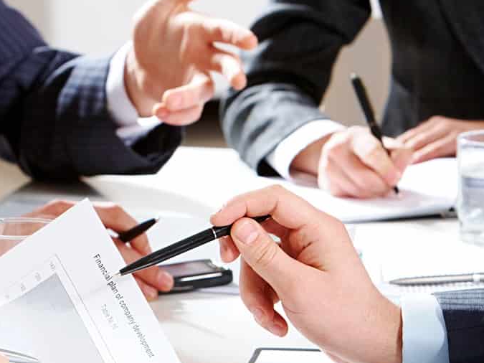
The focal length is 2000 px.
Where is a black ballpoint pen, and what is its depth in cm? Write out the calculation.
Pixel: (181, 247)
Endpoints: (112, 276), (268, 215)
Size in the image = sqrt((268 - 112)**2 + (276 - 215)**2) = 168 px
Physical size ~ 10.8 cm
Distance from the camera = focal length * physical size / size in the image = 2000 * 10.8 / 168 = 128.6 cm
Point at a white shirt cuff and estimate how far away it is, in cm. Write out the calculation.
Pixel: (123, 102)
Endpoints: (115, 54), (134, 140)
Size in the image = sqrt((134 - 115)**2 + (140 - 54)**2) = 88 px
Physical size ~ 8.3 cm
Distance from the camera = focal length * physical size / size in the image = 2000 * 8.3 / 88 = 188.6 cm
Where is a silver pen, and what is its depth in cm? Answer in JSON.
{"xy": [469, 277], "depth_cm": 150.3}
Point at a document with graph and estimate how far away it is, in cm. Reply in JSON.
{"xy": [22, 318], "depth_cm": 127.5}
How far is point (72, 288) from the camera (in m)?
1.26
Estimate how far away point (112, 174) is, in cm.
193.7
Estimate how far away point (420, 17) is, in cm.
217.6
